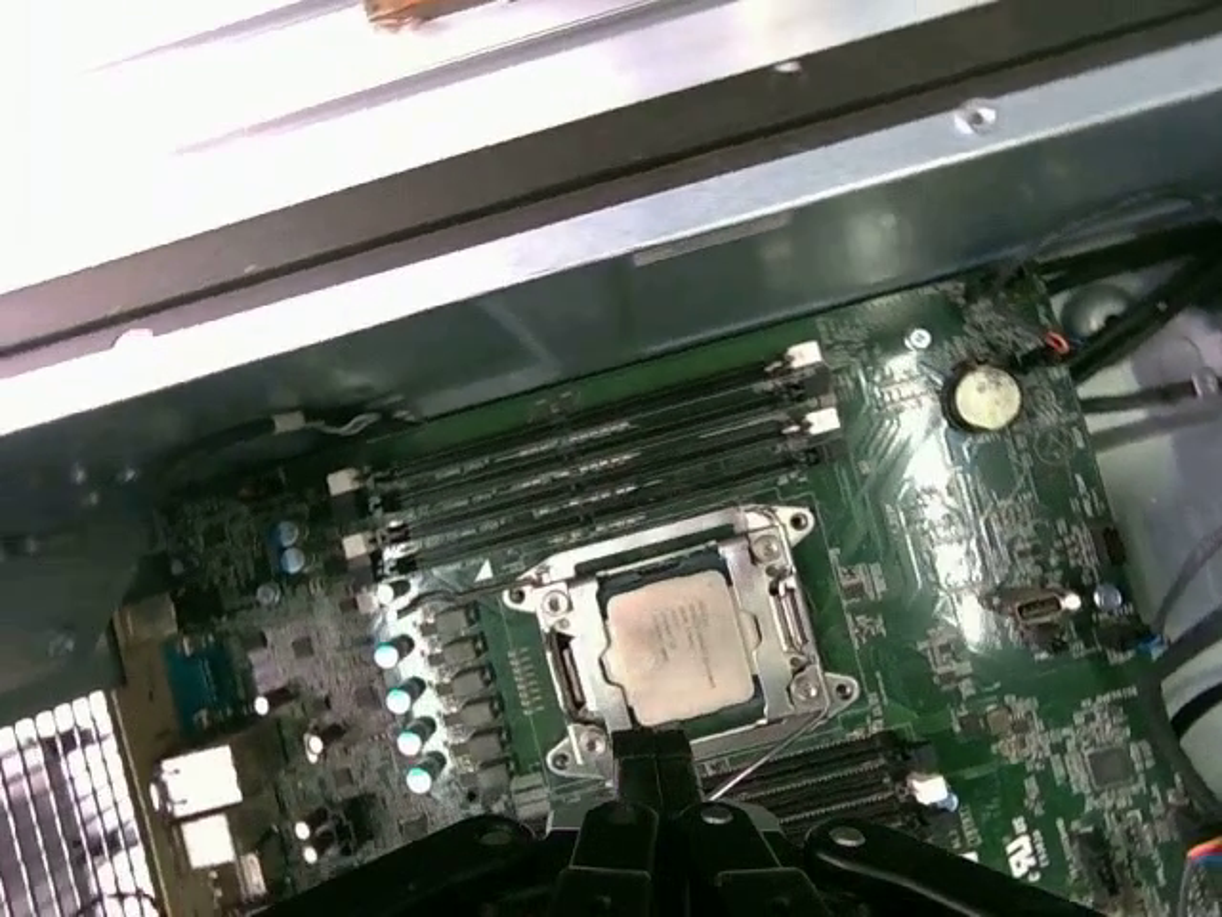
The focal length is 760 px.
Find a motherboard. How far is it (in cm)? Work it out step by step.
Position in the image: (833, 520)
Endpoints: (173, 595), (1127, 597)
Size in the image = √((1127 − 173)² + (597 − 595)²) = 954 px
Real size ≈ 29.9 cm
Depth = focal length × real size ÷ size in the image = 760 × 29.9 ÷ 954 = 23.8 cm
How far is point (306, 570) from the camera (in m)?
0.252
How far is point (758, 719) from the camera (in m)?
0.238
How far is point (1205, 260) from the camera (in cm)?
24.4
